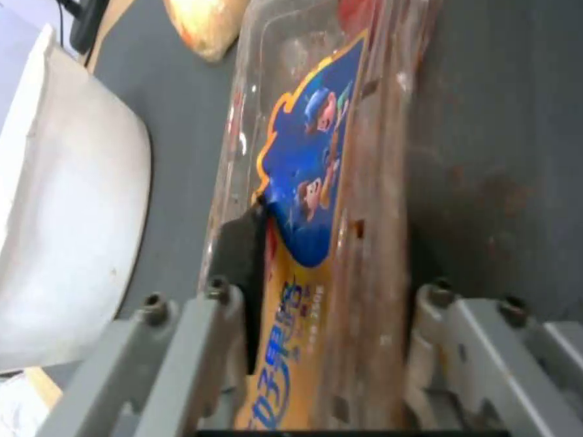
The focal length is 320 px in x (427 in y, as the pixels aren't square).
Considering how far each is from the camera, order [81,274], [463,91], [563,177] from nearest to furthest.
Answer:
[563,177]
[463,91]
[81,274]

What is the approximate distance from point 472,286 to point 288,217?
0.068 m

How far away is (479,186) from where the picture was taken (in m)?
0.113

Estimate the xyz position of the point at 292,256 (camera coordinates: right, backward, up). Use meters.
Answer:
(0.000, -0.124, -0.011)

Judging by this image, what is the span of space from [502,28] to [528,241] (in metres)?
0.062

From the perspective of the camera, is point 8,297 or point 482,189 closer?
point 482,189

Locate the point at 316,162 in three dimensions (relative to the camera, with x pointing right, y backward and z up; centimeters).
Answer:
(1.0, -12.2, 1.6)

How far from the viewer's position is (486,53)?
121 mm

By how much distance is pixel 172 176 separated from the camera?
0.261 metres

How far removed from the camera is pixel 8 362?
212mm

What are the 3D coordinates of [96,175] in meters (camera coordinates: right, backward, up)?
(-0.143, -0.229, 0.024)

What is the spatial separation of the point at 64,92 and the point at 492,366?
0.270 meters

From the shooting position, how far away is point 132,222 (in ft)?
0.818

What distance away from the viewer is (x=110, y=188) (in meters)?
0.237

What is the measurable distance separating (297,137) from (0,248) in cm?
17.7

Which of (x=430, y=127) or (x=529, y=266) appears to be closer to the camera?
(x=529, y=266)

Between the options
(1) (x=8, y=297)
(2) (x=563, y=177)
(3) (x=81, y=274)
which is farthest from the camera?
(3) (x=81, y=274)

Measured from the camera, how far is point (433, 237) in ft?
0.390

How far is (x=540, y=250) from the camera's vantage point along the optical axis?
98mm

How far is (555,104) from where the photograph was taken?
103 millimetres

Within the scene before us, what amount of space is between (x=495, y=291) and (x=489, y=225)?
0.017 m

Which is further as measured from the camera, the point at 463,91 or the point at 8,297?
the point at 8,297
